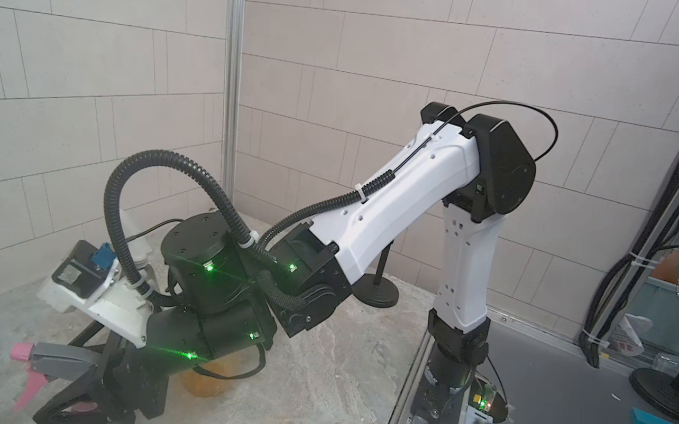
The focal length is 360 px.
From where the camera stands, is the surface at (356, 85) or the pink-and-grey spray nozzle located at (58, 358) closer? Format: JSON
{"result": "pink-and-grey spray nozzle located at (58, 358)"}
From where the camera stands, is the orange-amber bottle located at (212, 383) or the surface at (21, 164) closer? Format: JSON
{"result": "orange-amber bottle located at (212, 383)"}
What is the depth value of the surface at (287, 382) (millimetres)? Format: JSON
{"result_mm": 551}
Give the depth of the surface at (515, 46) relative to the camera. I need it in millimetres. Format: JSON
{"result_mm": 735}
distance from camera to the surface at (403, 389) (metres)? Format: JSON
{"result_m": 0.591}
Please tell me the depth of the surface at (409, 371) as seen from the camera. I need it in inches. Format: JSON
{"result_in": 24.7}
